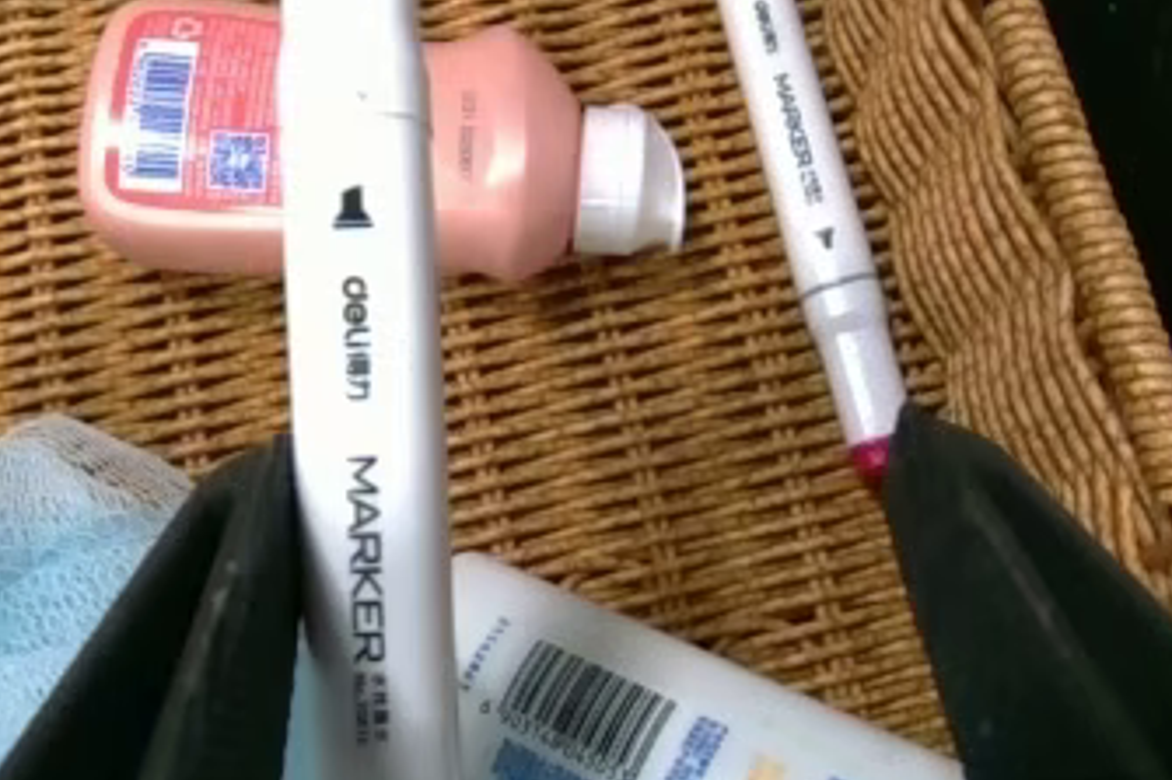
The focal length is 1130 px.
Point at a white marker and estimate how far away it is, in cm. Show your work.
Location: (351, 82)
Edge pixels: (303, 496), (446, 488)
Apparent size = sqrt((446 - 303)^2 + (496 - 488)^2) = 143 px
Real size ≈ 1.4 cm
Distance from the camera = focal length * real size / apparent size = 1130 * 1.4 / 143 = 11.1 cm
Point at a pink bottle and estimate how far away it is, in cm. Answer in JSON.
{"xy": [551, 173], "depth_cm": 21.1}
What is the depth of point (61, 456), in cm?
14.7
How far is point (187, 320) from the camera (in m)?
0.24
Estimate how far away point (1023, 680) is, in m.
0.09
